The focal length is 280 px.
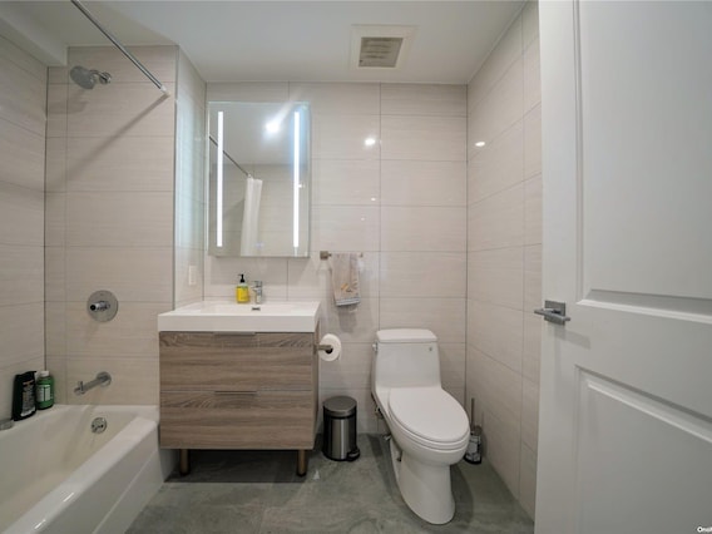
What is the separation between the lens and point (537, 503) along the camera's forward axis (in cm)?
92

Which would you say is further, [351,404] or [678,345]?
[351,404]

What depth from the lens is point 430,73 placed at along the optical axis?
1.75 meters

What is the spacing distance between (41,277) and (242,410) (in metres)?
1.27

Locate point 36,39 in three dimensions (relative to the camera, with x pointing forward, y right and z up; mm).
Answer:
(1272, -1553, 1103)

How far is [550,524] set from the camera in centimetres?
85

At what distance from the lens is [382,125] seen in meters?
1.83

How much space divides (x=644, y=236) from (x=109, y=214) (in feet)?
6.86

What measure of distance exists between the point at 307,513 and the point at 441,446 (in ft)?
2.26

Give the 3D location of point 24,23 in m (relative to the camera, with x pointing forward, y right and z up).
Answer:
(1.22, -1.55, 1.14)

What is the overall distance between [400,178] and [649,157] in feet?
4.31

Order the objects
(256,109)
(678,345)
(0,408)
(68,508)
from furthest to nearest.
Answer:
(256,109)
(0,408)
(68,508)
(678,345)

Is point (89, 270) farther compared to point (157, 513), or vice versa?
point (89, 270)

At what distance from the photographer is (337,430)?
1.59 metres

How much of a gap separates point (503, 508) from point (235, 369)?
55.0 inches

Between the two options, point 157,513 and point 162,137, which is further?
point 162,137

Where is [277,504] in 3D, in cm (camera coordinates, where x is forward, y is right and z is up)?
(128, -37, -110)

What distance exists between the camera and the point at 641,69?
0.62 metres

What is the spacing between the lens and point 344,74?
1.73m

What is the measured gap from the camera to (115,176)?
1.42m

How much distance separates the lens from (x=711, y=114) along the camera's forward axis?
527 mm

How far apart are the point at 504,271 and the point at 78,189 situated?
227 cm

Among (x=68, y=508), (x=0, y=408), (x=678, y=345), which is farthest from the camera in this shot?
(x=0, y=408)
